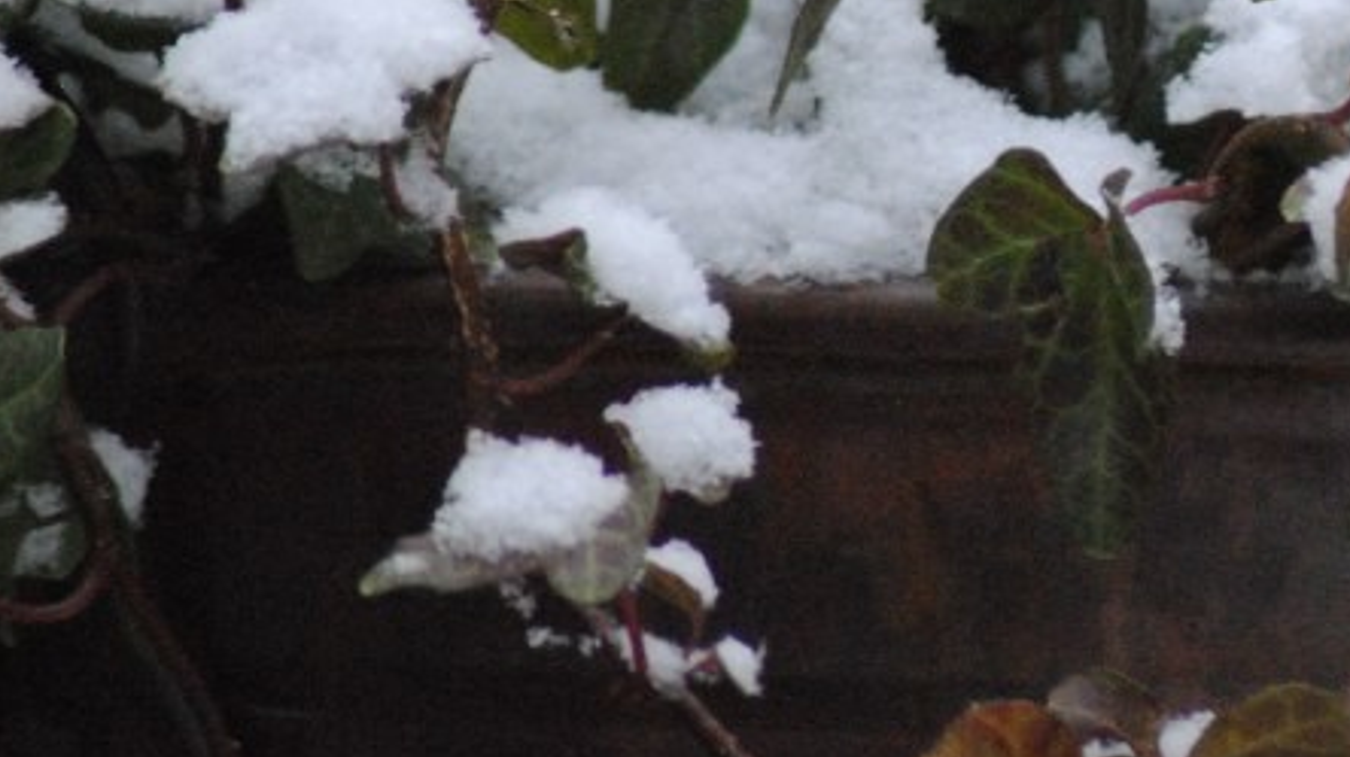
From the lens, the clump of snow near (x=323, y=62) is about 55.8cm away.
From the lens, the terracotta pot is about 60.2cm away.
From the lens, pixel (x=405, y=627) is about 61.7cm away.
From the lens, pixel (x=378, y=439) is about 61.4cm away.
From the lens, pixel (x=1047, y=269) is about 57.0cm away.
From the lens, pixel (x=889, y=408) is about 59.9cm away.
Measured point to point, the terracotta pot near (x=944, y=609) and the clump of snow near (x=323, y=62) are 12.2cm apart.
